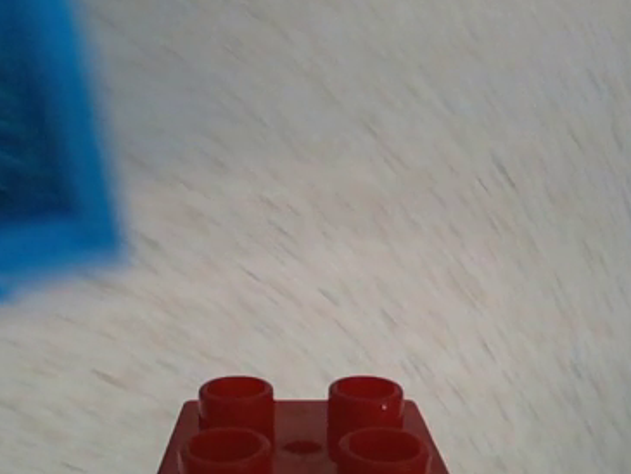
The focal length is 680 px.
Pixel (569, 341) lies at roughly 31.4 cm from the camera.
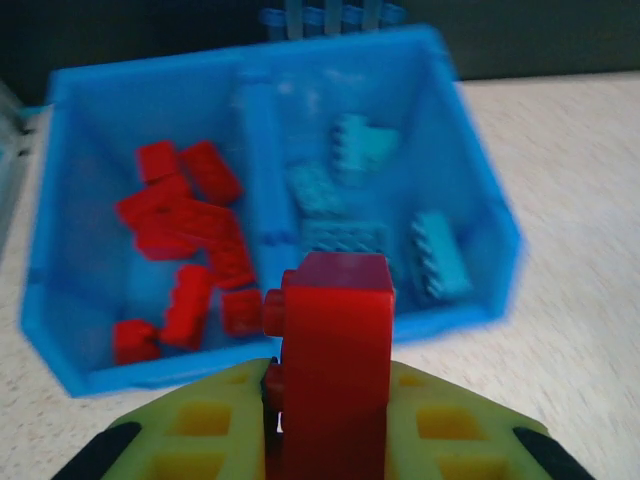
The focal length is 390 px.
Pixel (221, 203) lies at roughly 36.6 cm from the camera.
